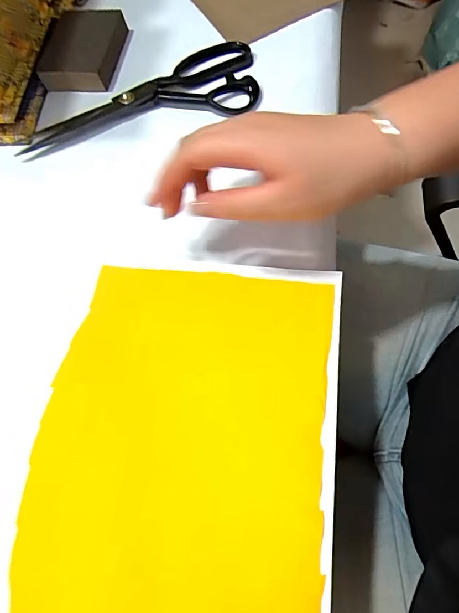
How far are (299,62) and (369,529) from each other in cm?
46.7

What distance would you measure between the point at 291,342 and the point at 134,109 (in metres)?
0.28

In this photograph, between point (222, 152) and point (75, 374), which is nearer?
point (222, 152)

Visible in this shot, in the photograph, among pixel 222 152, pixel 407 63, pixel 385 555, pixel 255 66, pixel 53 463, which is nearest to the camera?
pixel 222 152

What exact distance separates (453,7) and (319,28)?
987mm

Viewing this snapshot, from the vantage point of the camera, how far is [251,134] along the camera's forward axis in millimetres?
260

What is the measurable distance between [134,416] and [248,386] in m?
0.09

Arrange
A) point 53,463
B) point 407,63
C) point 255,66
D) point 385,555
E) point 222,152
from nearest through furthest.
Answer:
point 222,152 < point 53,463 < point 385,555 < point 255,66 < point 407,63

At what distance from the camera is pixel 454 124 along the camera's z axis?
0.886ft

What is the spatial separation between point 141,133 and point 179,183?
16.8cm

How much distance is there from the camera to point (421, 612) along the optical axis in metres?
0.34

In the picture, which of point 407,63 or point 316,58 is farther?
point 407,63

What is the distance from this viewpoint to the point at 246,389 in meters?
0.33

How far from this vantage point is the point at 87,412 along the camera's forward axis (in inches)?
12.89

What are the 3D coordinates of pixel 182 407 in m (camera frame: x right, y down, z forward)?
(-0.035, 0.076, 0.330)

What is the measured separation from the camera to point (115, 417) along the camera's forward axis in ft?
1.07

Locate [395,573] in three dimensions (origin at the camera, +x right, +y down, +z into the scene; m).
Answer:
(0.144, 0.229, 0.374)

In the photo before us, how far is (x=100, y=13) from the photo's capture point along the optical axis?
453 millimetres

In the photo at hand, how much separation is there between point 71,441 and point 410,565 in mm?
304

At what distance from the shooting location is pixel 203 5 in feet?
1.52

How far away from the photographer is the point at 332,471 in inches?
11.35

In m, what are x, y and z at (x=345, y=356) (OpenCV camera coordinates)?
(0.124, 0.053, 0.449)

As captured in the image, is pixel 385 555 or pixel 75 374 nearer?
pixel 75 374
